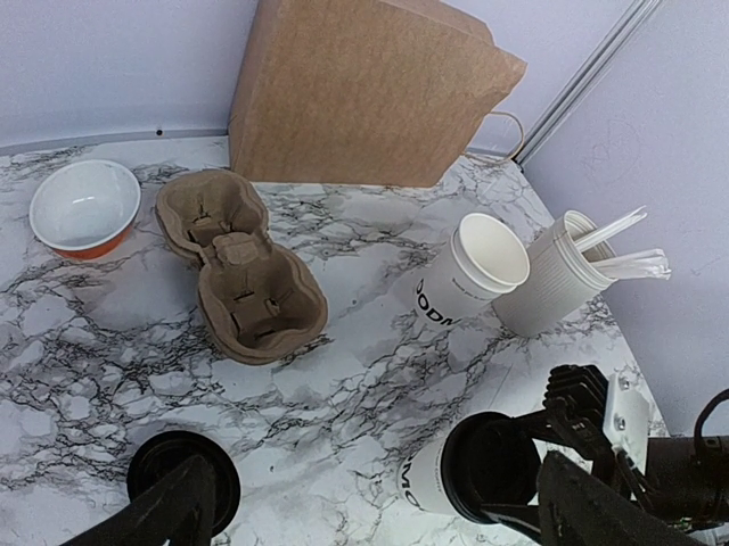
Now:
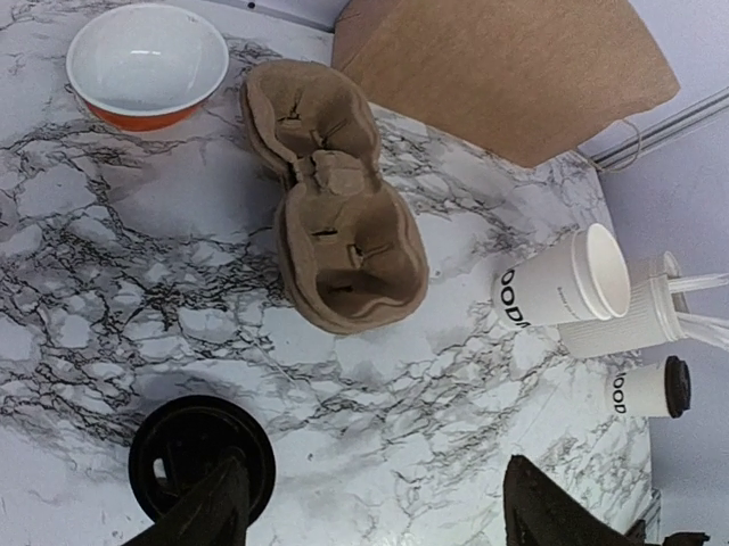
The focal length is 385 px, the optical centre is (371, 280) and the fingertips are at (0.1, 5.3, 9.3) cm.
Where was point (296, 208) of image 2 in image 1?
[206, 283]
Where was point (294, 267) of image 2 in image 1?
[212, 324]
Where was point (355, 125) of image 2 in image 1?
[246, 208]
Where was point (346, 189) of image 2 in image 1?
[243, 258]
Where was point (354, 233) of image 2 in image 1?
[268, 290]
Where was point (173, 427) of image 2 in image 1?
[159, 461]
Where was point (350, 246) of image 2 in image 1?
[266, 300]
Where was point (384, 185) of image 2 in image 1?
[274, 247]
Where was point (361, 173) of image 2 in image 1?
[253, 243]
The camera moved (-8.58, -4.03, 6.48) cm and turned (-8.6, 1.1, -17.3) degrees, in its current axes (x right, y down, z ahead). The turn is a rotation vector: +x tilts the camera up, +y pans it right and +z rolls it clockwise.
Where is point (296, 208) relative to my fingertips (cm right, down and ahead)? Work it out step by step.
In image 1: (206, 283)
Lens distortion: too large to triangulate
Estimated depth ~ 22.9 cm
Right of the camera ~ -4.6 cm
Down from the camera ~ -4.4 cm
From the fingertips = (right, down, depth) - fingertips = (-4.6, -4.4, 22.9) - (0.1, 5.3, 9.3) = (-4.7, -9.7, 13.6) cm
Between the fingers? no
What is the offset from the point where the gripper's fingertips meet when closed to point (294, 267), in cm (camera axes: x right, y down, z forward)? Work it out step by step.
In image 1: (212, 324)
Lens distortion: too large to triangulate
Estimated depth ~ 22.4 cm
Right of the camera = (x - centre x) * depth / focal length = (294 - 371) * 22.4 / 385 = -4.5 cm
Down from the camera = (y - centre y) * depth / focal length = (267 - 280) * 22.4 / 385 = -0.8 cm
From the fingertips = (right, down, depth) - fingertips = (-4.5, -0.8, 22.4) - (0.1, 5.3, 9.3) = (-4.6, -6.1, 13.1) cm
Between the fingers? no
